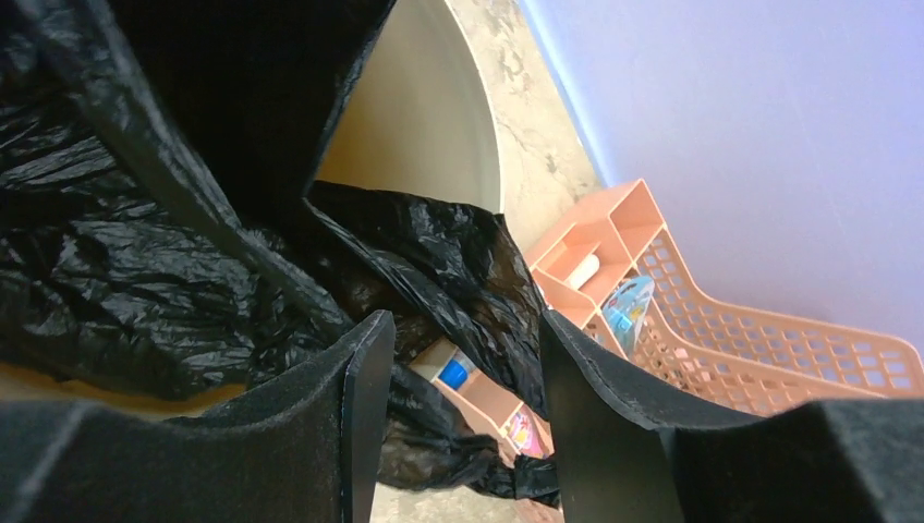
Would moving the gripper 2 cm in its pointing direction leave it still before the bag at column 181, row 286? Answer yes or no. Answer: yes
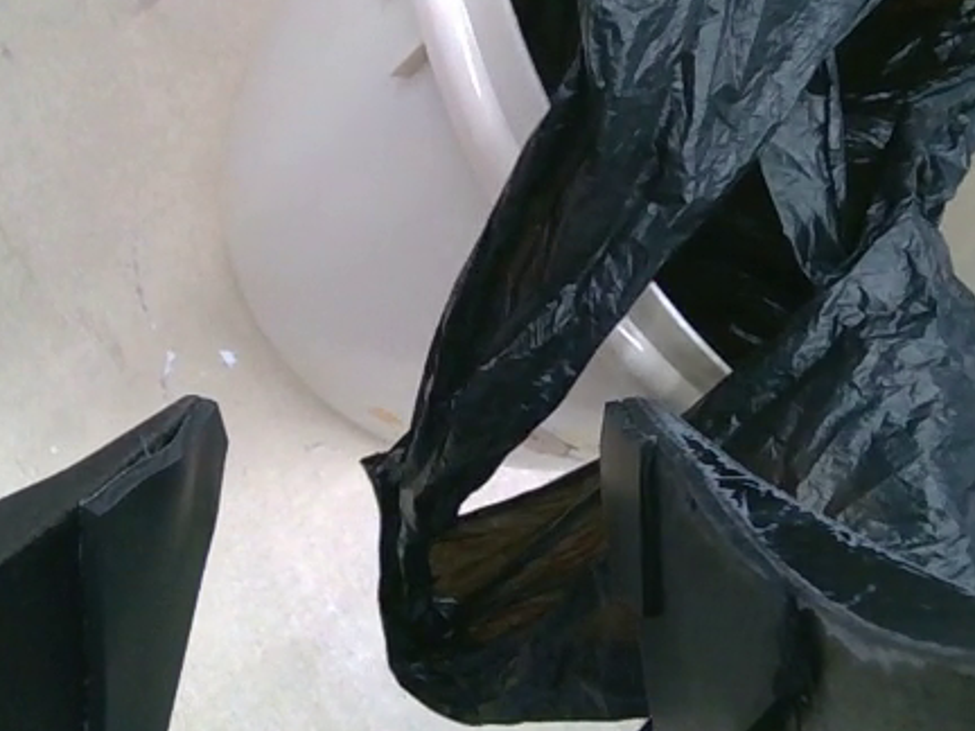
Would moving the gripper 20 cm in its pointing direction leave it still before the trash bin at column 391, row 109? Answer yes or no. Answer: no
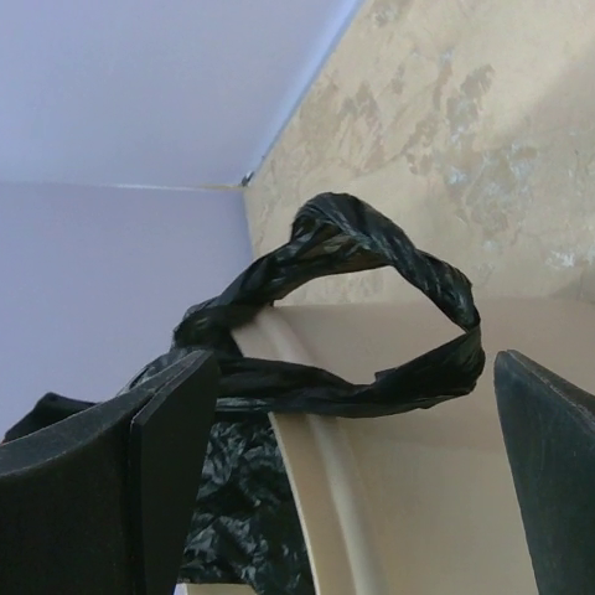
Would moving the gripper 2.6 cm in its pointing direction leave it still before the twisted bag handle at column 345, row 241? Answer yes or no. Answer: yes
